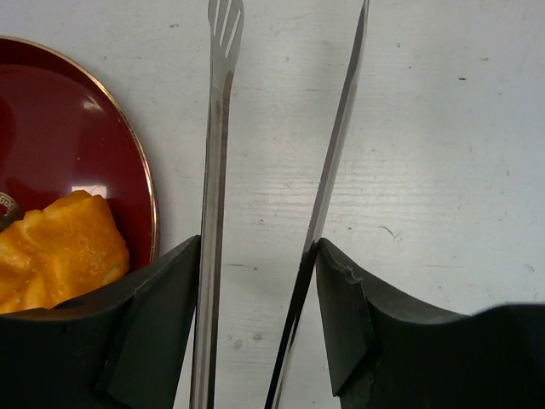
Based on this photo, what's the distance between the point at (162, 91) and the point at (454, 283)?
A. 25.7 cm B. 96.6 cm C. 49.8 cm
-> A
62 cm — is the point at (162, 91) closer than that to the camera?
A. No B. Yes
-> B
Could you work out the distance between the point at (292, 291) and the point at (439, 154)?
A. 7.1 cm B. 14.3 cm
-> B
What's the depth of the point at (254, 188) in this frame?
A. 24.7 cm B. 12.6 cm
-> A
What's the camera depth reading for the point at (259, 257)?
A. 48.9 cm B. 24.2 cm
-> B
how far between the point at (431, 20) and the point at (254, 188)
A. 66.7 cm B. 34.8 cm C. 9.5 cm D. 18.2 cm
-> D
